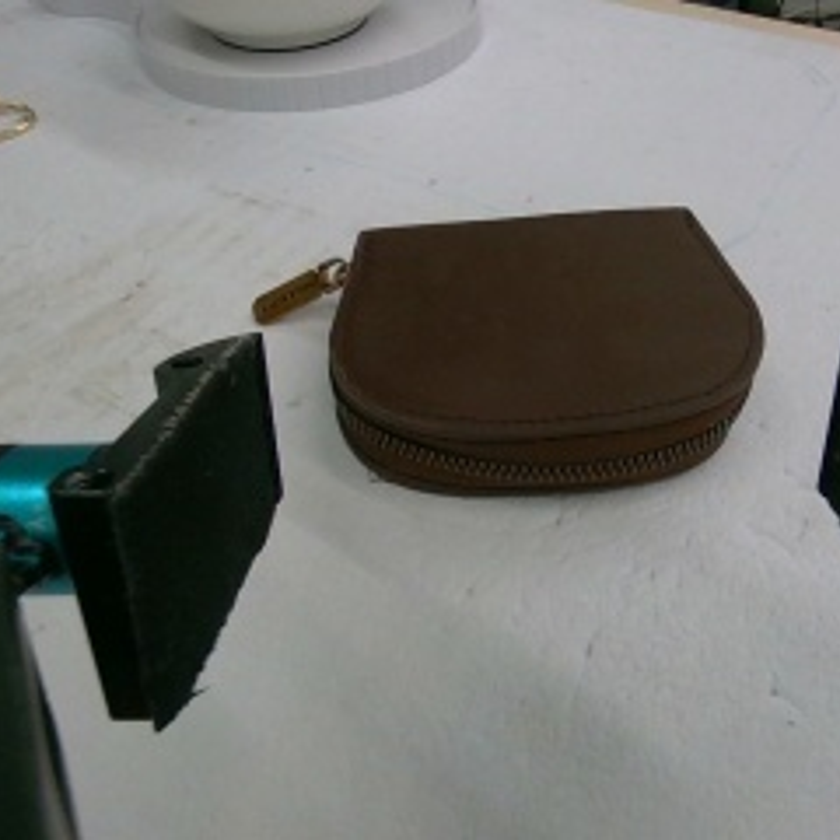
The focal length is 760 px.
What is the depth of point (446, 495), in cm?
18.6
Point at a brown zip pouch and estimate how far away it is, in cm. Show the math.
Position in the image: (547, 337)
Edges: (331, 369), (760, 337)
Size in pixels = √((760 - 331)² + (369 - 337)²) = 430 px
Actual size ≈ 10.2 cm
Distance = focal length · actual size / size in pixels = 760 · 10.2 / 430 = 18.0 cm
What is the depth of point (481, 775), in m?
0.142
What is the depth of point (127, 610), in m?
0.072
